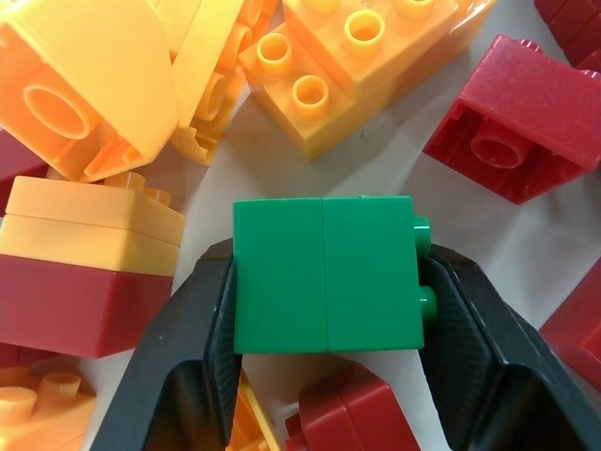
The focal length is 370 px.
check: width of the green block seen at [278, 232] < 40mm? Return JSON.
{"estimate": true}
